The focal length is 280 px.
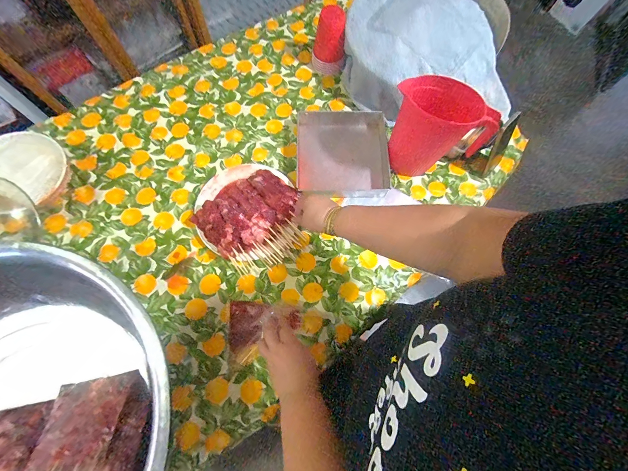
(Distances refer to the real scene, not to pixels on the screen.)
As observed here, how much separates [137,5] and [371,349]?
1289 mm

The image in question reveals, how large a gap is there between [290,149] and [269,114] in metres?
0.132

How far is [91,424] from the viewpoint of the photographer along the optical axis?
0.468 m

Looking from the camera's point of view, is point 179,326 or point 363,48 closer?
point 179,326

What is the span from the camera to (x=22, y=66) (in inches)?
34.21

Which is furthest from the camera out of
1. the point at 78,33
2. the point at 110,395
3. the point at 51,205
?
the point at 78,33

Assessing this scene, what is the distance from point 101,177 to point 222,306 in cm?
45.4

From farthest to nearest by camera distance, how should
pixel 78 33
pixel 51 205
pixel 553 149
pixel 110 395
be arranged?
pixel 78 33 → pixel 553 149 → pixel 51 205 → pixel 110 395

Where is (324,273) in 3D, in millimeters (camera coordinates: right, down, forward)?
(24, 89, 650)

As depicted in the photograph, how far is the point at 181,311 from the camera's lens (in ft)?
2.000

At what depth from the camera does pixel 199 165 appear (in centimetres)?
72.2

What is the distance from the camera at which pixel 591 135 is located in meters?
0.735

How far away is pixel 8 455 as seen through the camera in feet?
1.465

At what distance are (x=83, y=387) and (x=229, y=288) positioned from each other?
0.321 metres

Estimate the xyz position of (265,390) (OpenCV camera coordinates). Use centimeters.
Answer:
(-10.0, 31.9, 56.4)

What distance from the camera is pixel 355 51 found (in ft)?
2.293

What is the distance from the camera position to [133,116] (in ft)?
2.457

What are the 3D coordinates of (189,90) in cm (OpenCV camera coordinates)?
(-35.6, -41.5, 79.1)

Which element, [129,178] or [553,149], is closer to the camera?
[129,178]

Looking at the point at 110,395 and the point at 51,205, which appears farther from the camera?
the point at 51,205

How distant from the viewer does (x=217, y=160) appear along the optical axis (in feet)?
2.383

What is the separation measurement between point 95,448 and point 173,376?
0.145m

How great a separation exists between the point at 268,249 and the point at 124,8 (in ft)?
3.274
